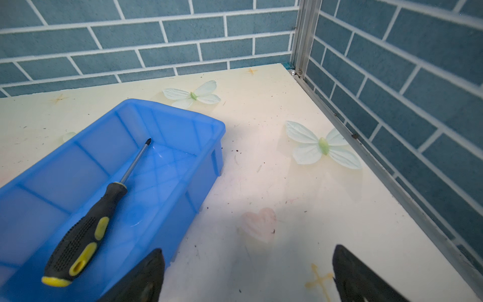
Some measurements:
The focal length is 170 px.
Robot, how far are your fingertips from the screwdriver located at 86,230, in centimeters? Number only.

14.7

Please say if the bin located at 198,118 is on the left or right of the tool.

left

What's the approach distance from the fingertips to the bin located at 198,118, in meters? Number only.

0.122

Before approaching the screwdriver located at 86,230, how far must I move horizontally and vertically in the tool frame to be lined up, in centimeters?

left: 13.8; down: 3.2

